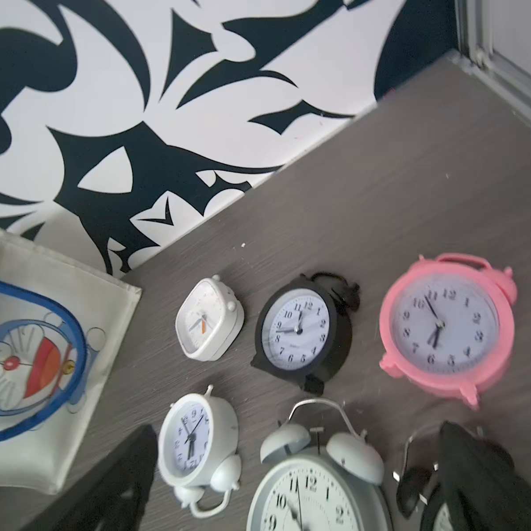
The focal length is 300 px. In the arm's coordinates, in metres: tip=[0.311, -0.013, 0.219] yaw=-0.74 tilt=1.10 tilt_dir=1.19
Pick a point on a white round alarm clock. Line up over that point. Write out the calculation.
White round alarm clock: at (198, 437)
Spot straight below the gripper: (454, 447)
Error right in the picture ≈ -0.262 m
Error up in the picture ≈ 0.008 m
Picture right, in the arm's axes = (cos(yaw), sin(yaw)) = (cos(-0.74), sin(-0.74)) = (0.738, -0.674)
Picture up, in the arm's axes = (-sin(yaw), cos(yaw)) = (0.674, 0.738)
Move = error right × picture right + error up × picture up = -0.262 × (0.738, -0.674) + 0.008 × (0.674, 0.738) = (-0.188, 0.182) m
Target = tip + move = (0.311, -0.013) + (-0.188, 0.182) = (0.123, 0.169) m
Length of the move = √((-0.188)² + 0.182²) = 0.262 m
Already lined up (within 0.02 m)? 0.262 ≥ 0.02, so no
